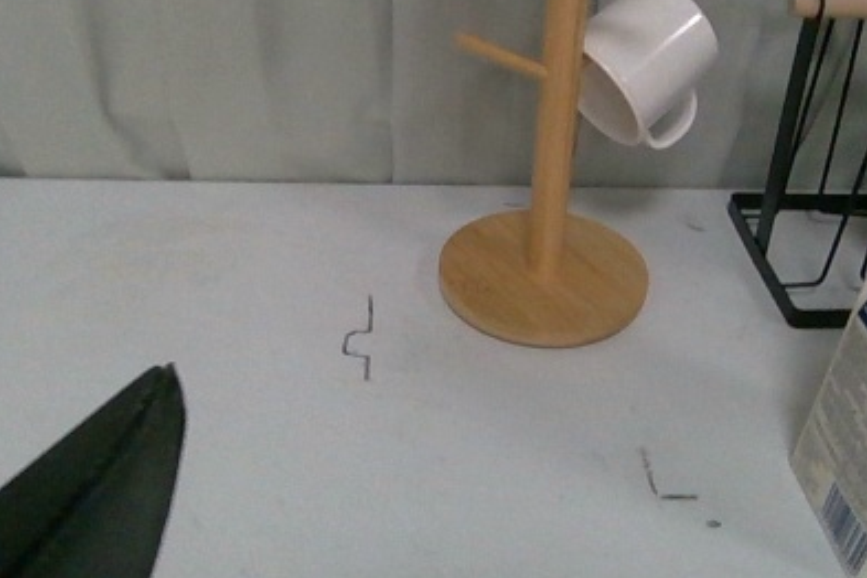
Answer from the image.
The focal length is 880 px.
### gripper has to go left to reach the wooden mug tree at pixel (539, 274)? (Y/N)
N

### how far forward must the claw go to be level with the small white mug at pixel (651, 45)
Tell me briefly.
36.4 cm forward.

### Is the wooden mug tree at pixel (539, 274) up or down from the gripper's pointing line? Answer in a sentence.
In the end effector's frame, the vertical direction toward the wooden mug tree at pixel (539, 274) is down.

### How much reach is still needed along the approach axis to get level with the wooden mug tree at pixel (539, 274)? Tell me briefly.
35.4 cm from the fingertips.

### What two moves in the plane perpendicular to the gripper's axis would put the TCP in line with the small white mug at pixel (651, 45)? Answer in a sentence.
Aligning the claw with the small white mug at pixel (651, 45) in the tool frame takes 10.2 cm right and 9.7 cm down.

